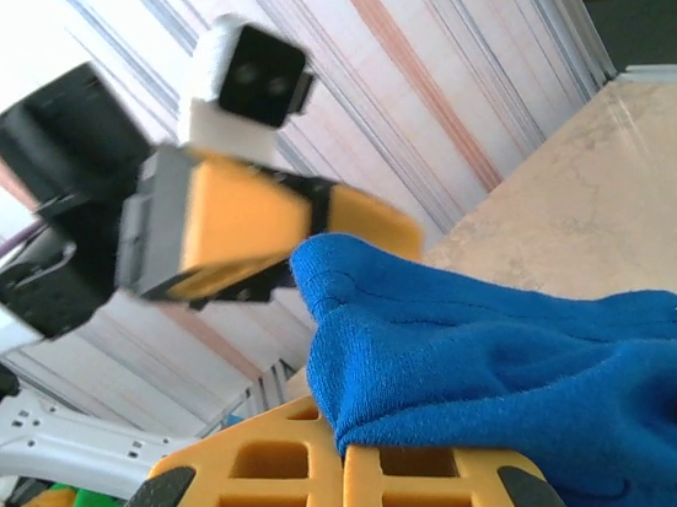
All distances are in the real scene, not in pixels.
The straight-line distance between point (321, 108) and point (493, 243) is 31.8 centimetres.
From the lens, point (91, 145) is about 25.0 centimetres away.
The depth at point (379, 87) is 72.5 centimetres.
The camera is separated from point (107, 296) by 29.9 centimetres.
